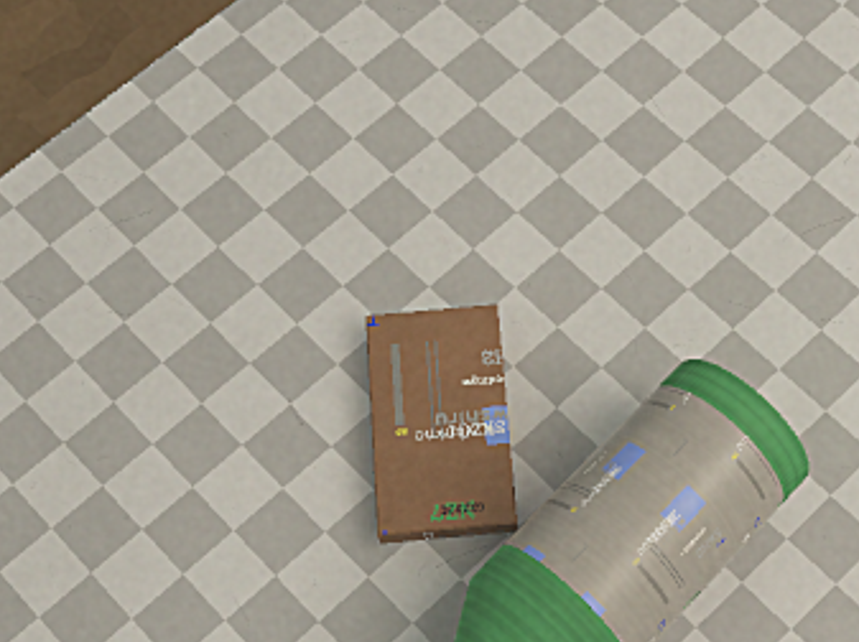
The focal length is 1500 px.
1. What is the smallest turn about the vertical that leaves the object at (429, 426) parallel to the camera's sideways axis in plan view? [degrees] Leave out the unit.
86
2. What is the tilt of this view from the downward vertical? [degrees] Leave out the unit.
26
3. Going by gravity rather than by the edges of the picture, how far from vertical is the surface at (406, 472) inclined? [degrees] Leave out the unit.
90
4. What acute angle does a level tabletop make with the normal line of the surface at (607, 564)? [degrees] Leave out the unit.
80
